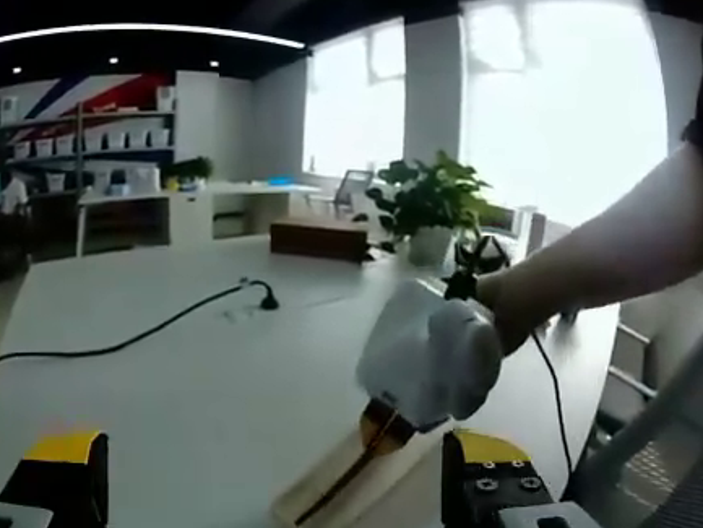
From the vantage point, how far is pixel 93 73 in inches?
147.03

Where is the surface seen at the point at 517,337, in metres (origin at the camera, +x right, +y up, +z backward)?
(0.127, -0.052, -0.234)

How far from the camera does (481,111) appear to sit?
8.229 ft

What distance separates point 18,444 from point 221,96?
6.02m

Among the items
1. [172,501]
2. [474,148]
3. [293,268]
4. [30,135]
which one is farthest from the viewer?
[30,135]

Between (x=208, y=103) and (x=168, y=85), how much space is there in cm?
78.5

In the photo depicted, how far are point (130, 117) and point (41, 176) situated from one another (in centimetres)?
170.8

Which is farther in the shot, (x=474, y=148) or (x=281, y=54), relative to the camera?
(x=281, y=54)

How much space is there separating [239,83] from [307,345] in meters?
5.96

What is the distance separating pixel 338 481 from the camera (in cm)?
28.9

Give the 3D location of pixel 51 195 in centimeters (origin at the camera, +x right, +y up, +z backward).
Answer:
(-438.0, 111.5, -359.4)

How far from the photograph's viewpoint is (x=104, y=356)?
16.12 inches

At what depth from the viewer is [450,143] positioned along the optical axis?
2767 mm

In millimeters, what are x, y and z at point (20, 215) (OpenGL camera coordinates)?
(-3792, 652, -2582)

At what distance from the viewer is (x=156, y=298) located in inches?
25.08

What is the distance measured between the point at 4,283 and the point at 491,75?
199.04 inches

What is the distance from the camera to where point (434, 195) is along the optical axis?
104.2 centimetres

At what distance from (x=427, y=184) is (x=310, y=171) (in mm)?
3540

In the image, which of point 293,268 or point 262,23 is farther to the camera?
point 262,23

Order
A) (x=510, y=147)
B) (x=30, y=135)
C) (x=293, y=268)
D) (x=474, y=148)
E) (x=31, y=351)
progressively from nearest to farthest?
(x=31, y=351) → (x=293, y=268) → (x=510, y=147) → (x=474, y=148) → (x=30, y=135)

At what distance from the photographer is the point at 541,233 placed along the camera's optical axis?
3.851 feet

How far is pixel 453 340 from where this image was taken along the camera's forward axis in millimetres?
165

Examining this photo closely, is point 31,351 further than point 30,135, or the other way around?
point 30,135
